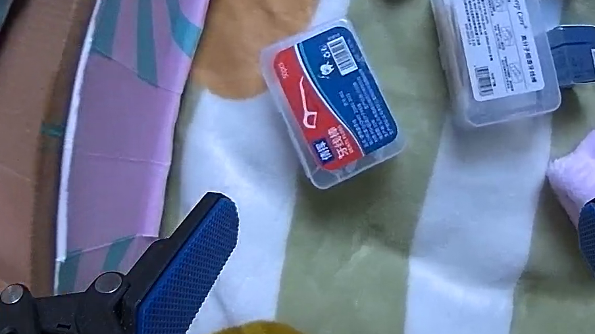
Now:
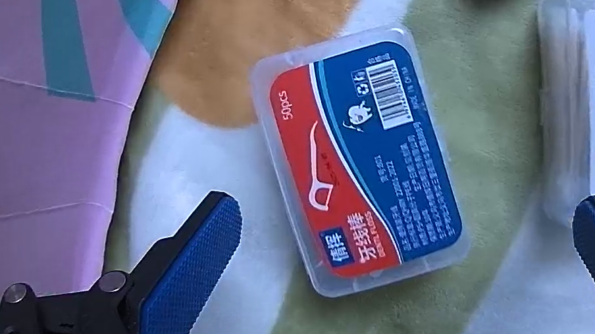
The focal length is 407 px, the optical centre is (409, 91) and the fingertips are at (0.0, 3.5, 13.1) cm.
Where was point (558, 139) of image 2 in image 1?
[454, 75]
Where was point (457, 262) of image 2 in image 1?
[400, 157]
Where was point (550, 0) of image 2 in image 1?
out of view
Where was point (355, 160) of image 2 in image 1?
[328, 96]
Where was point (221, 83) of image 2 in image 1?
[235, 72]
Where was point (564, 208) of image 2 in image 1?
[466, 118]
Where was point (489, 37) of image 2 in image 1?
[401, 20]
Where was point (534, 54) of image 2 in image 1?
[432, 26]
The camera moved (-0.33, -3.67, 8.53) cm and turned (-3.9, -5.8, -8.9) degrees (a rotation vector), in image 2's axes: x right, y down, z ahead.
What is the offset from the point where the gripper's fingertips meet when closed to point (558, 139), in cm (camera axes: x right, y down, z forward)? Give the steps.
In image 1: (454, 75)
Lens distortion: small
Corrected for the turn = (454, 75) rotated by (3.9, 5.8, 8.9) degrees = (501, 57)
Shift in y = 57 - 139 = -82 px
Pixels from centre = 57 - 91 = -34 px
Depth = (focal length · move down - pixels from centre · move ahead) / shift = (407 · (-3.67) - (-34) · 8.53) / (-82) = (-1493.69 - (-290.02)) / (-82) = -1203.67 / (-82) = 14.7 cm
Right of the camera ≈ 5.6 cm
Down from the camera ≈ 1.8 cm
Offset = (right, down, depth) - fingertips = (5.6, 1.8, 14.7) - (0.0, 3.5, 13.1) = (5.6, -1.7, 1.6) cm
Between the fingers? no
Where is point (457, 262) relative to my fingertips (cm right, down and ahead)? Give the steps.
In image 1: (400, 157)
Lens distortion: too large to triangulate
Estimated depth ≈ 14.1 cm
Right of the camera ≈ 1.8 cm
Down from the camera ≈ 6.4 cm
Offset = (right, down, depth) - fingertips = (1.8, 6.4, 14.1) - (0.0, 3.5, 13.1) = (1.8, 2.9, 1.0) cm
Between the fingers? no
